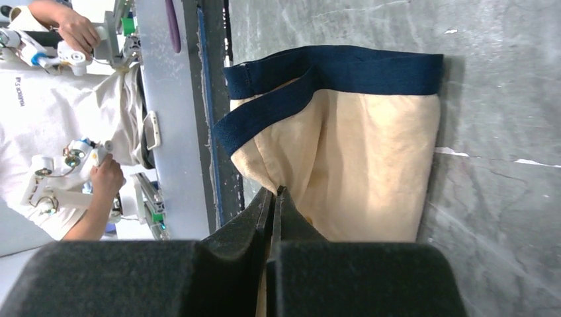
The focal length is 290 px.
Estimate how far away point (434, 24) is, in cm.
11.8
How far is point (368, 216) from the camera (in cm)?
14.5
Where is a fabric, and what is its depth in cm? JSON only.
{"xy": [326, 132], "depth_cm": 15.7}
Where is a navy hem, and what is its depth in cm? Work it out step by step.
Position in the image: (355, 69)
Opposite edges: (234, 110), (420, 53)
Size in the image = sqrt((420 - 234)**2 + (110 - 53)**2) = 195 px
Actual size ~ 8.4 cm
Depth = focal length * actual size / size in the image = 290 * 8.4 / 195 = 12.5 cm
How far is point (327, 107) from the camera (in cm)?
15.3
